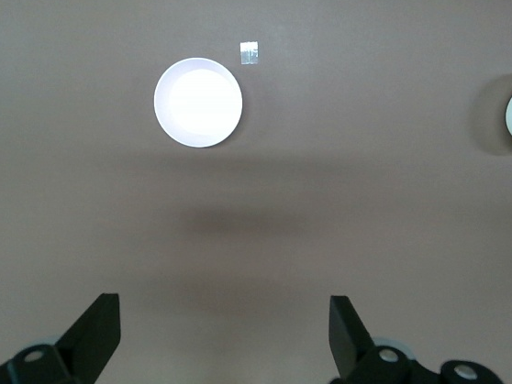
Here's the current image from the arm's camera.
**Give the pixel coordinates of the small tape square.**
(249, 54)

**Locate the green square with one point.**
green square not found

